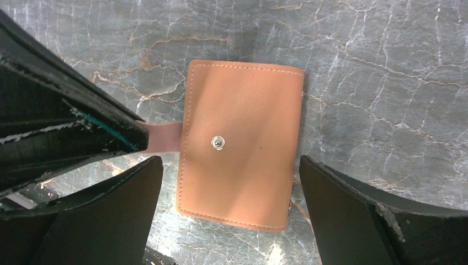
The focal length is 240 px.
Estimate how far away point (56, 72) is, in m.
0.090
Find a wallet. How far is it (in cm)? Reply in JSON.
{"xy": [236, 134], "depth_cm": 15.4}
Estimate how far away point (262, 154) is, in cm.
15.1
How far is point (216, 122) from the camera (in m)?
0.156
